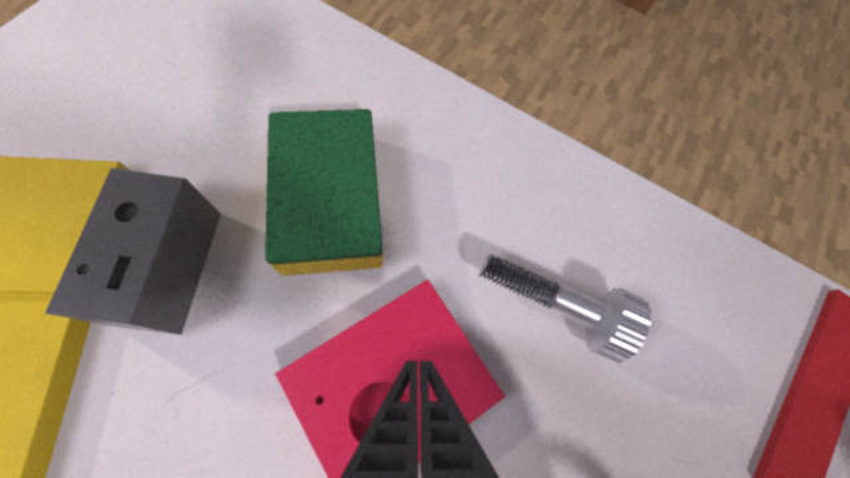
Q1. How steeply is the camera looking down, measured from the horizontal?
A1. Around 70°.

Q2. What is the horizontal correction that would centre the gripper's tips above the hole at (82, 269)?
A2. Around 6.1in.

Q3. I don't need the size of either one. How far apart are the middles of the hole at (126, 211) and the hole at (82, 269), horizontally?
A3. Around 1.2in.

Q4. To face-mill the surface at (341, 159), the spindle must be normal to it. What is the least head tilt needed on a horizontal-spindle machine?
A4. Around 90°.

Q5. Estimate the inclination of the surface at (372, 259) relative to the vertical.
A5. Around 2°.

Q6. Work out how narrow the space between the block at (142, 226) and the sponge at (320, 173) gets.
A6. Around 1.4in.

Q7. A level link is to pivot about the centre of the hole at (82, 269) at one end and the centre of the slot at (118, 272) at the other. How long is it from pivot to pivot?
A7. Around 0.6in.

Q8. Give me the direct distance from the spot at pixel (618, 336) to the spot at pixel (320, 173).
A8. Around 7.1in.

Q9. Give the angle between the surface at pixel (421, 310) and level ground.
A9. Around 0°.

